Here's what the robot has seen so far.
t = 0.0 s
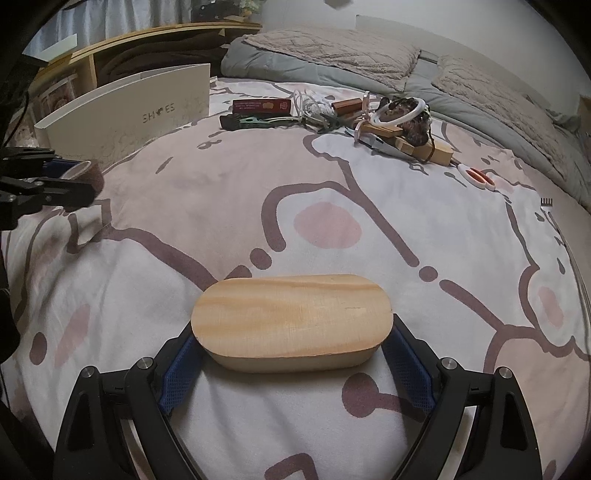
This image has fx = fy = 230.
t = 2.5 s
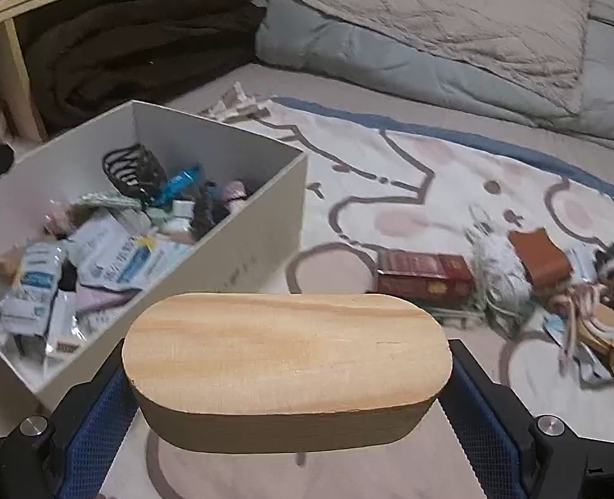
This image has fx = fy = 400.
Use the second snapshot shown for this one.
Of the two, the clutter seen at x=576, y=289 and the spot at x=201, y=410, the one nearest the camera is the spot at x=201, y=410.
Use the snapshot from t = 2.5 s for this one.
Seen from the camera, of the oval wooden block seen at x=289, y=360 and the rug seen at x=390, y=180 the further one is the rug.
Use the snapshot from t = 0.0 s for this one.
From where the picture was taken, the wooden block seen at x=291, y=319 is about 8.5 cm away.
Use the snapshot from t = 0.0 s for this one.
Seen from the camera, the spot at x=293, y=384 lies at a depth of 8.2 cm.
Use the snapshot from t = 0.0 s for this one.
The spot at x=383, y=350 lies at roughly 9.5 cm from the camera.
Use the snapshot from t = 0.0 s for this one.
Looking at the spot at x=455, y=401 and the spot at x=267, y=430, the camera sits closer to the spot at x=455, y=401.
